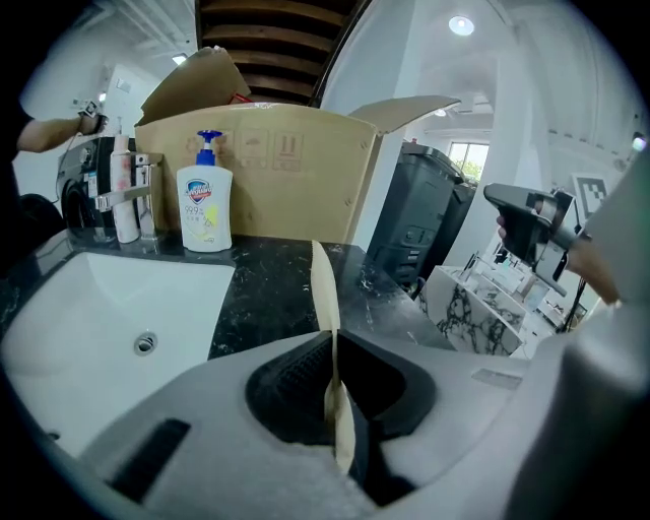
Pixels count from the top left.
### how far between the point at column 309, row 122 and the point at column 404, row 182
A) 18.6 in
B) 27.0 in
B

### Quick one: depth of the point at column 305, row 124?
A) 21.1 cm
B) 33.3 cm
A

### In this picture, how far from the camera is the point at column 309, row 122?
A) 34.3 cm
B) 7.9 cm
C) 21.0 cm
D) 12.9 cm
C

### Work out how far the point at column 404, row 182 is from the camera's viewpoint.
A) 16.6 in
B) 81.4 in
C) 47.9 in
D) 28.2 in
D

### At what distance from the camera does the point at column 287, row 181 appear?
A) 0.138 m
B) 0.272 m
B

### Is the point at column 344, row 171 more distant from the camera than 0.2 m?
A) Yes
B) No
A

